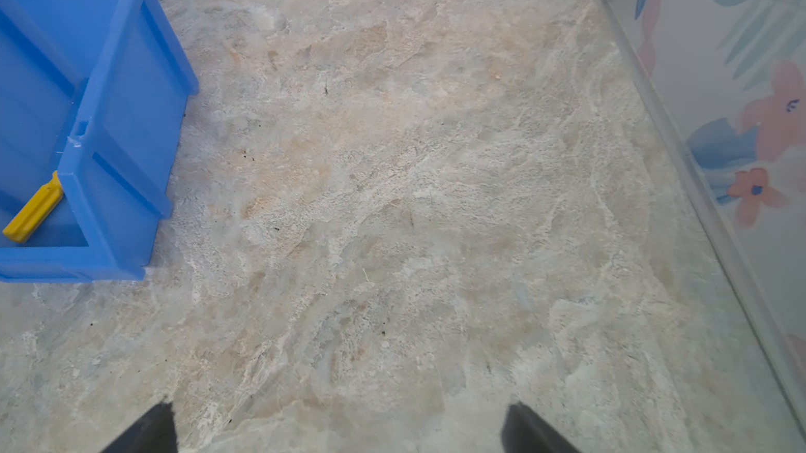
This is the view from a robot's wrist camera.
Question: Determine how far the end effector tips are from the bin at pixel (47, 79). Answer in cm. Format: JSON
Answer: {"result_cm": 43.1}

